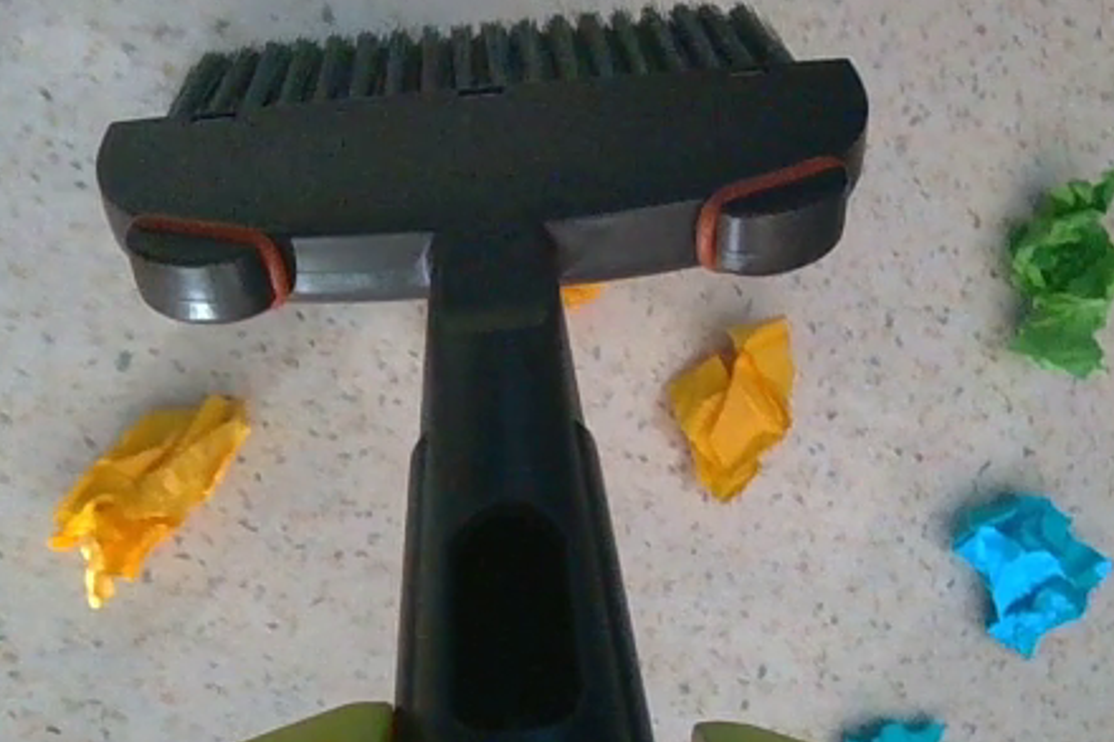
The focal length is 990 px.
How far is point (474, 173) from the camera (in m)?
0.153
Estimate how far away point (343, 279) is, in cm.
15.5
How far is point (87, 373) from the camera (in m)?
0.251
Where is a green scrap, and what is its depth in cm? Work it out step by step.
Position in the image: (1072, 269)
Edge pixels: (1033, 359), (1102, 179)
Size in pixels = sqrt((1102 - 1033)^2 + (359 - 179)^2) = 193 px
True size ≈ 6.0 cm
Depth = focal length * true size / size in pixels = 990 * 6.0 / 193 = 30.8 cm
